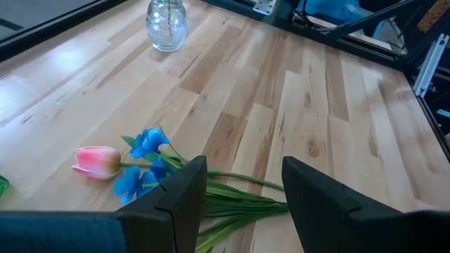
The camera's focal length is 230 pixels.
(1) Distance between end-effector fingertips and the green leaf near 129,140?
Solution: 183 millimetres
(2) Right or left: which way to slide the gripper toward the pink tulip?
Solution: Left
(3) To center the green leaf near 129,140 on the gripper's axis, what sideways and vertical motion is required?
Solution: Left: 118 millimetres, then down: 42 millimetres
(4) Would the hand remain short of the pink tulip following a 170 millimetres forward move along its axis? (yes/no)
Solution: No
